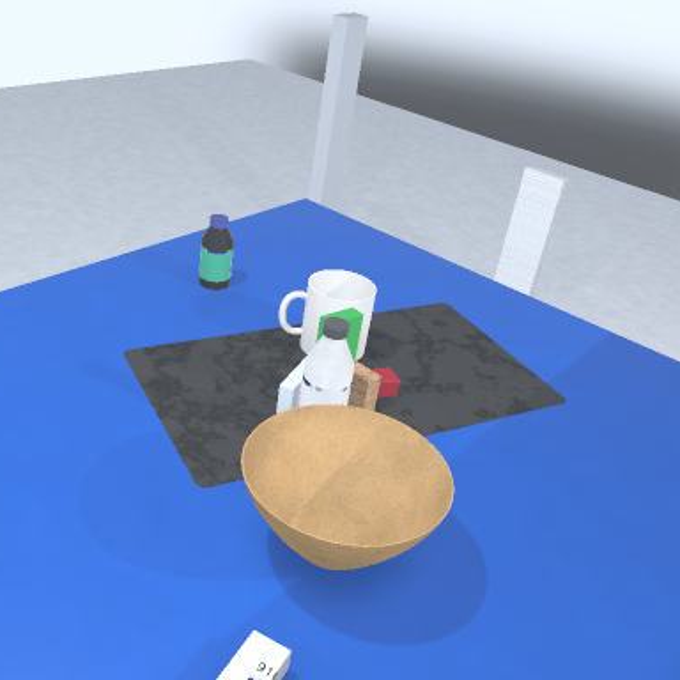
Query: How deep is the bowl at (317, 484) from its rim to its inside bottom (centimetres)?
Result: 9.3
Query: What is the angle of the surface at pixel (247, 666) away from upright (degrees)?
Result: 90
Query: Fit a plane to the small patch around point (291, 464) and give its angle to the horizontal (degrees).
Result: 55
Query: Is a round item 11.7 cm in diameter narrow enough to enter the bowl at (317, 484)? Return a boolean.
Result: true
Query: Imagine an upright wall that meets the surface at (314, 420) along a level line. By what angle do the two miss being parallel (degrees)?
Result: 23
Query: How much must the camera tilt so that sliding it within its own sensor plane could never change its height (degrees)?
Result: 60
